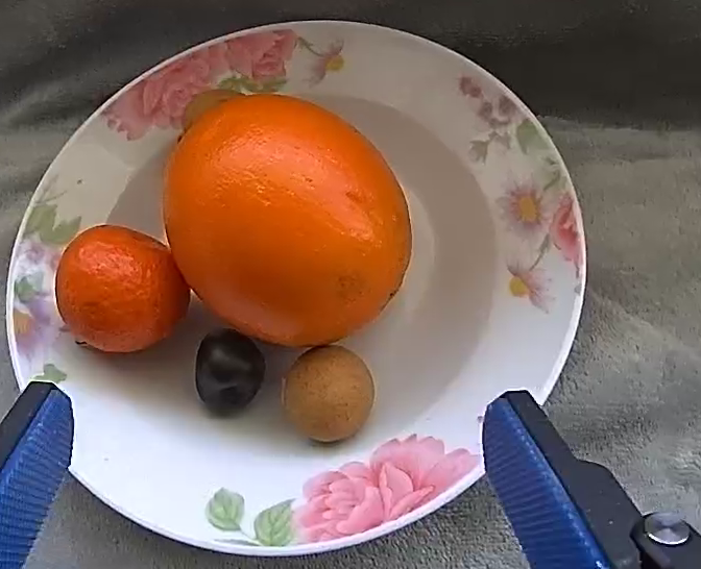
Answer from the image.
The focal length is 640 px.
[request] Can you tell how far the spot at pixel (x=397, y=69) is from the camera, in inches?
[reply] Roughly 8.5 inches
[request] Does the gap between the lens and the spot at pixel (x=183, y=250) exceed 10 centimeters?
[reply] Yes
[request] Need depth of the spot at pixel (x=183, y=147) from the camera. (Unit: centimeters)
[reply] Roughly 17.4 centimeters
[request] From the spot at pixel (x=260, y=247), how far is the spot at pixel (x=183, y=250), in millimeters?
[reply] Roughly 27 millimeters
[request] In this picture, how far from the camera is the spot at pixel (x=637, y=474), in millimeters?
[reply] Roughly 174 millimeters
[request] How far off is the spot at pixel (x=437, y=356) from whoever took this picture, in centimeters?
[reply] Roughly 18.4 centimeters
